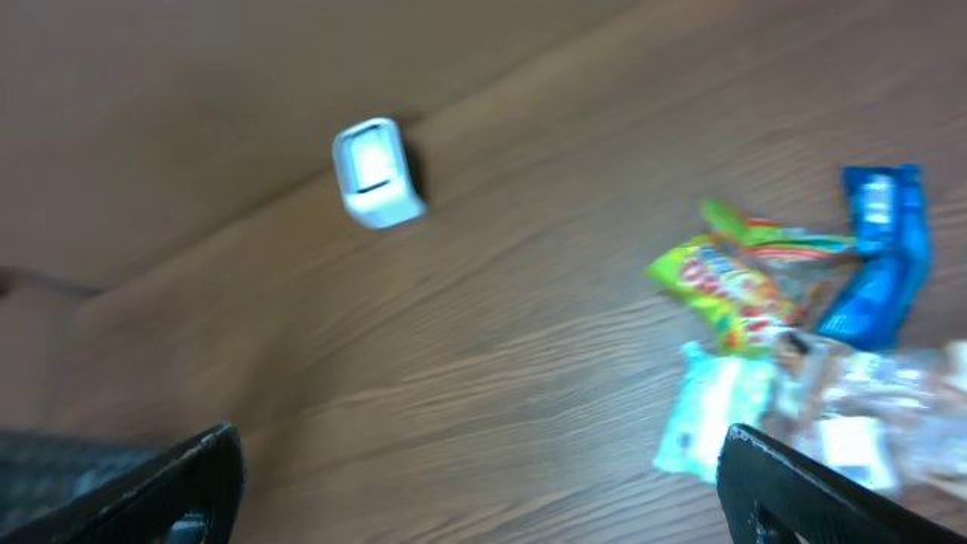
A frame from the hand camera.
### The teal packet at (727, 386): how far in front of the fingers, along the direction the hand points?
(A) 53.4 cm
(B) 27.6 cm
(B) 27.6 cm

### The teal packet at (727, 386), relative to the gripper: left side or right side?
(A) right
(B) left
(A) right

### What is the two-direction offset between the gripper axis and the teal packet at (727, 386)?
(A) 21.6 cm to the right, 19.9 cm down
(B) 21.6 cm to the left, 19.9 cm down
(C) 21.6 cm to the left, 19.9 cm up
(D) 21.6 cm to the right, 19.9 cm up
(A) 21.6 cm to the right, 19.9 cm down

